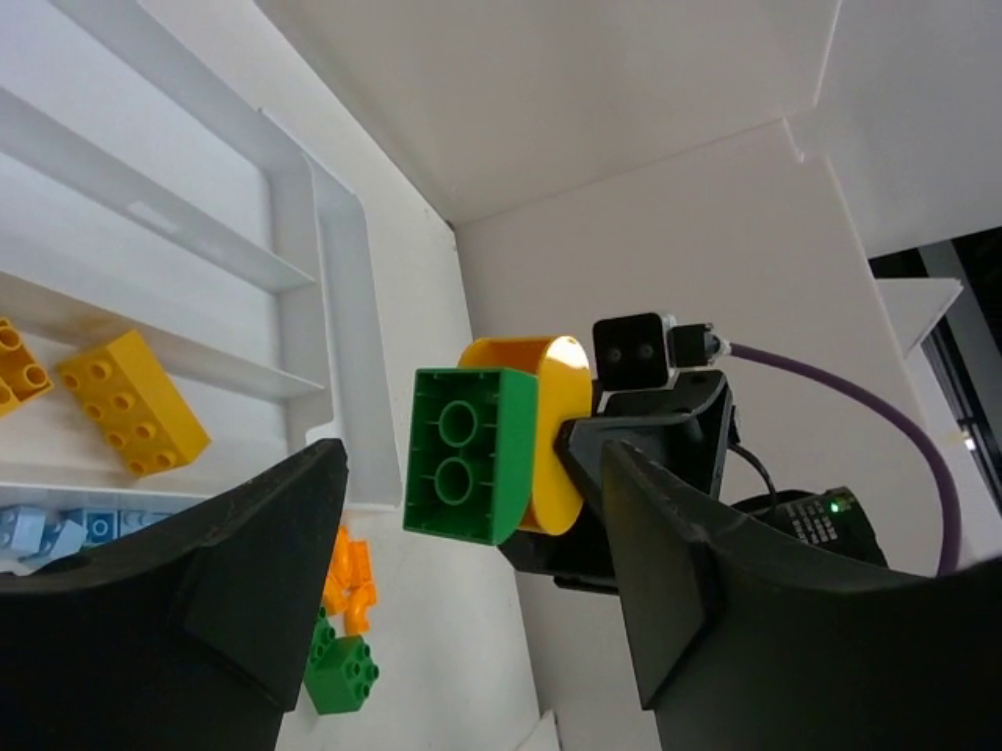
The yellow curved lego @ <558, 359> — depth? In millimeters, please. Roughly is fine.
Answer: 195
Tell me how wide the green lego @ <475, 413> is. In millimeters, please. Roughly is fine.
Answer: 36
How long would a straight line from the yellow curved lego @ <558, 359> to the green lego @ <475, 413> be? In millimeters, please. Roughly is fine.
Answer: 38
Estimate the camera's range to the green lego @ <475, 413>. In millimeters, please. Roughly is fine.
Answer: 172
